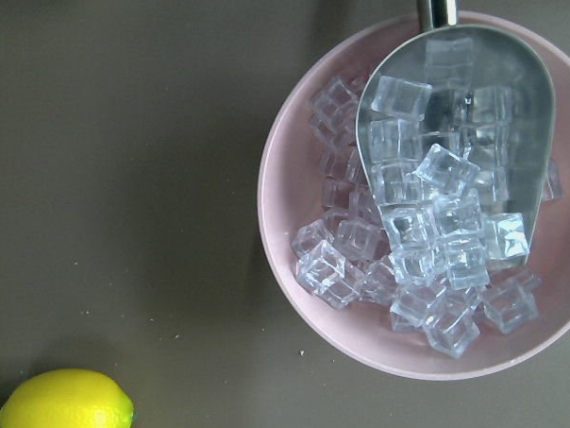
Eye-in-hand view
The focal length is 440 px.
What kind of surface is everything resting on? Everything rests on a plain, dark grey-brown surface.
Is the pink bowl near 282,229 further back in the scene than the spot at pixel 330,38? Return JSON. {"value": false}
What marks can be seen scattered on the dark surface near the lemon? Small pale specks
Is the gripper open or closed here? Can't tell; no gripper is visible
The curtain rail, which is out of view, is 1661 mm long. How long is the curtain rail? 1661 mm
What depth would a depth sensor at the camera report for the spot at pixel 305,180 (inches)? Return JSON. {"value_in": 12.2}
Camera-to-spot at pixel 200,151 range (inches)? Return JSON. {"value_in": 13.4}
